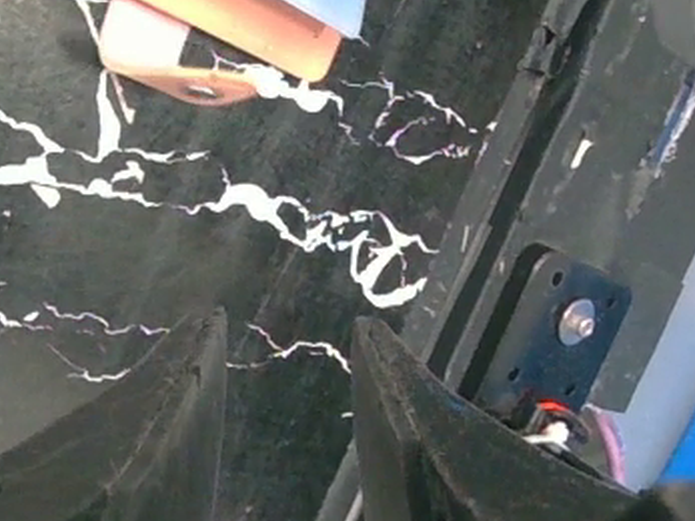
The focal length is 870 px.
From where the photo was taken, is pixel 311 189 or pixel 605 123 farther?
pixel 605 123

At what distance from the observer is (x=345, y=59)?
248mm

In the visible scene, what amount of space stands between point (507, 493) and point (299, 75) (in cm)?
17.8

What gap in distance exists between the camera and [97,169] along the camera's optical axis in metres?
0.213

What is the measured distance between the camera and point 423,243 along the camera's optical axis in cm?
29.2

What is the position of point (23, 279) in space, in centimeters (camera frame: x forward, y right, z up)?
(21.1, -8.1, -0.5)

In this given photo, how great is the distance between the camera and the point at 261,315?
10.26 inches

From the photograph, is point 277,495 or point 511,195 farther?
point 511,195

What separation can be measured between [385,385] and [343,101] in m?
0.157

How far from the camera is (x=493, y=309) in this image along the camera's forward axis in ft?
1.090

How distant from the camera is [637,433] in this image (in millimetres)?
423

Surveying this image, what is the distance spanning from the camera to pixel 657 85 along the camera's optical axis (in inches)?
13.64

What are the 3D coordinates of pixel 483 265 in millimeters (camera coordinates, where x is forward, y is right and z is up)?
(320, 49, -2)

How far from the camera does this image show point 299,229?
25.8cm

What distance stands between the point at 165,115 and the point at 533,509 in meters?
0.172

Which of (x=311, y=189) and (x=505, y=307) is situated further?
(x=505, y=307)

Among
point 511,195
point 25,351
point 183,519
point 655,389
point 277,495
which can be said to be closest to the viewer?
point 183,519

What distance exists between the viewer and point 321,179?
257mm

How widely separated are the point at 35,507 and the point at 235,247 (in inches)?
7.12

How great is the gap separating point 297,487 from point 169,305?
0.299 ft

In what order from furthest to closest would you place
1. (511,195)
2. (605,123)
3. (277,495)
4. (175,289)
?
(605,123) > (511,195) > (277,495) > (175,289)

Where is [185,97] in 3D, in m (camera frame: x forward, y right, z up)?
(0.221, -0.042, 0.042)

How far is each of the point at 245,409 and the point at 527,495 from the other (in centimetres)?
20.3
